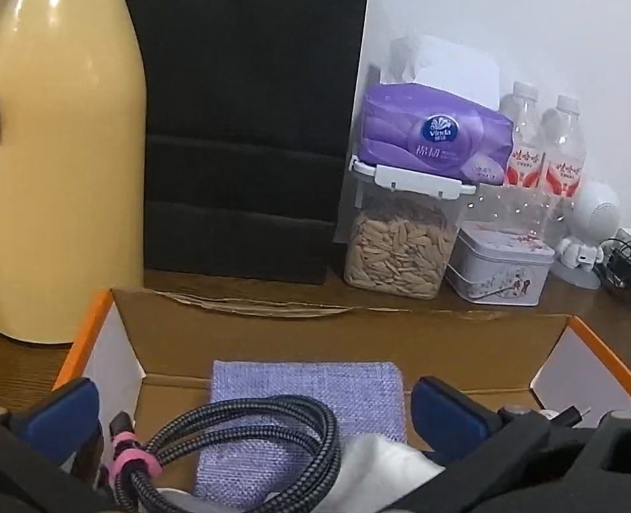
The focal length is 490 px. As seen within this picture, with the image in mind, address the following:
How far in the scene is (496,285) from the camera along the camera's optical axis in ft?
1.59

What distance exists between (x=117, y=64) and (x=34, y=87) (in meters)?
0.06

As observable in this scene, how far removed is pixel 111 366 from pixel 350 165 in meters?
0.28

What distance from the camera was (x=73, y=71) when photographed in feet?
0.85

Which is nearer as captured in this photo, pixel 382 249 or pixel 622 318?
pixel 382 249

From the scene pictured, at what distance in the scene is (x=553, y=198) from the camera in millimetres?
548

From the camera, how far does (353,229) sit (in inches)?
18.17

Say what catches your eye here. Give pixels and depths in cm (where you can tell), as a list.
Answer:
- purple cloth (305, 387)
- cardboard box (324, 341): 30.8 cm
- braided cable (253, 452)

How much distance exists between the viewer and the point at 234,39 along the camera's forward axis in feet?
1.27

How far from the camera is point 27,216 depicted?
0.910 ft

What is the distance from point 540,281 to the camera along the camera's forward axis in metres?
0.50

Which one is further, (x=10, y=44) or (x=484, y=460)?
(x=10, y=44)

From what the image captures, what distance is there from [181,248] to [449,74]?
31.3 cm

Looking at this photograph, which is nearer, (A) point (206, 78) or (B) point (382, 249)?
(A) point (206, 78)

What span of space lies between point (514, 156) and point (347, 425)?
41.7 centimetres

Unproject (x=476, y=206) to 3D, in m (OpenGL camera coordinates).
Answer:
(0.186, 0.057, -0.543)

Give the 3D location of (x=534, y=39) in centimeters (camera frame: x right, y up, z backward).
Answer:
(27.4, 26.0, -51.6)

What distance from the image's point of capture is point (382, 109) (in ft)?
1.35
